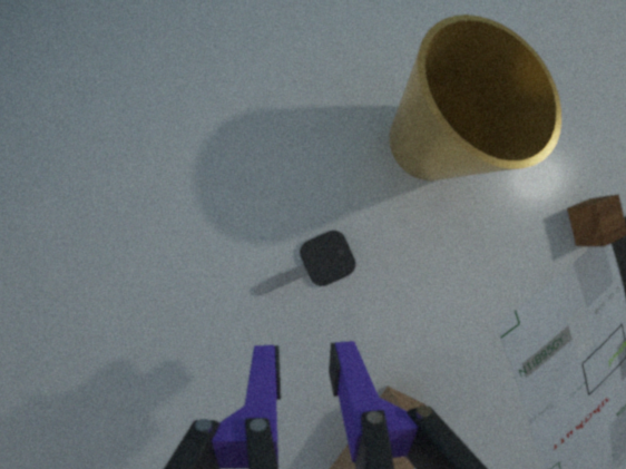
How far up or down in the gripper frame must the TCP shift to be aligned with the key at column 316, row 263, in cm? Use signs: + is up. 0.4
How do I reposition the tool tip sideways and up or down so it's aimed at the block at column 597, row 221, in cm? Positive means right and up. 19.4, 4.4
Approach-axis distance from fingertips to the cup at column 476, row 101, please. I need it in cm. 7.4
